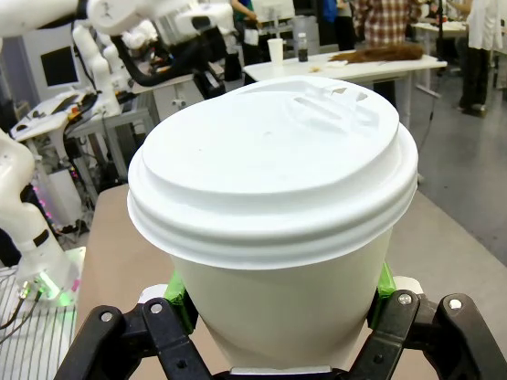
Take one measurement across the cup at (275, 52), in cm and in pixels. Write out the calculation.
Physical size ≈ 15.3 cm
Edges: (275, 38), (275, 63)
Size in the image = 63 - 38 = 25 px
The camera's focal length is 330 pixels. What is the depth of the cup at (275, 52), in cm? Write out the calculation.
Depth = focal length · physical size / size in the image = 330 · 15.3 / 25 = 202.0 cm
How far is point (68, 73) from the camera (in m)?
2.516
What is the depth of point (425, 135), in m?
2.933
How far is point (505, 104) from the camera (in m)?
3.382
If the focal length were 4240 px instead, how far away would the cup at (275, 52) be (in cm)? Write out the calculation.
Depth = focal length · physical size / size in the image = 4240 · 15.3 / 25 = 2594.9 cm
